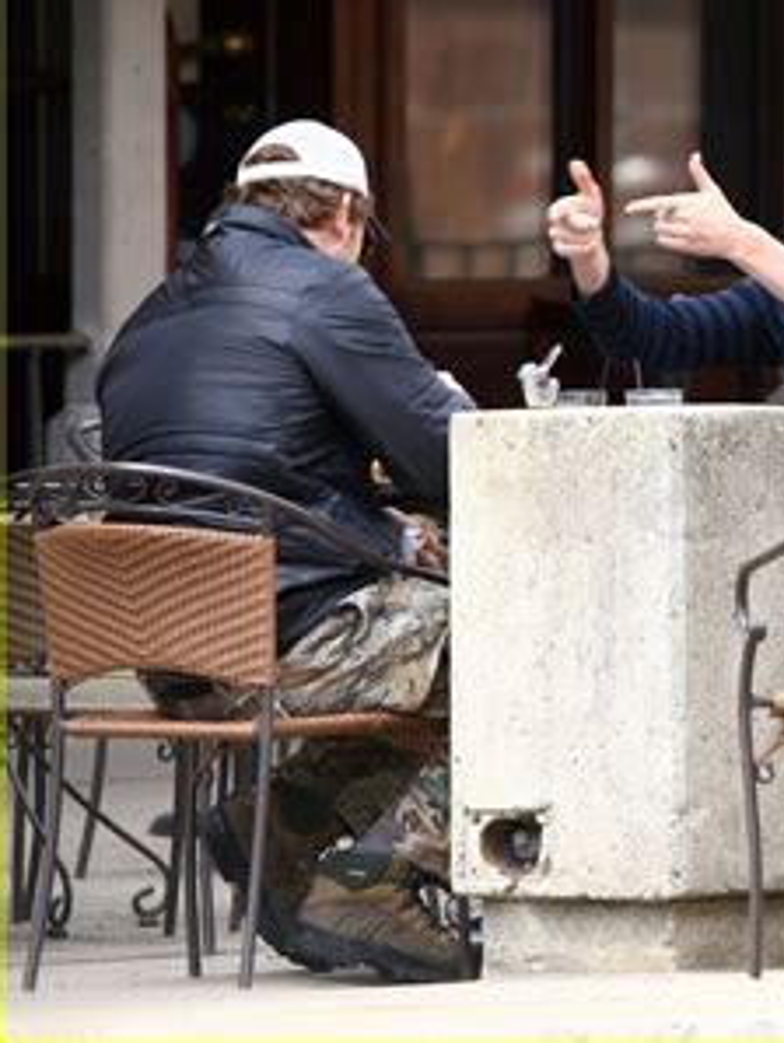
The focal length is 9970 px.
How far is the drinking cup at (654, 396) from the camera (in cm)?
1760.9
